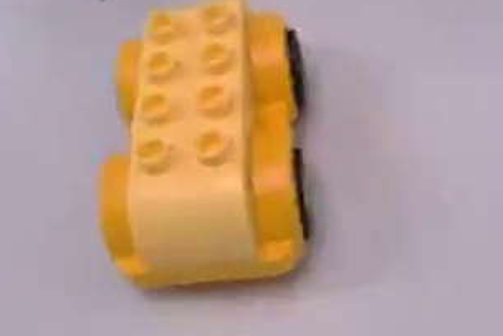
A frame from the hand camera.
Determine whether the yellow block build at x=202, y=202 is narrower than 3 centimetres. (Y/N)
N
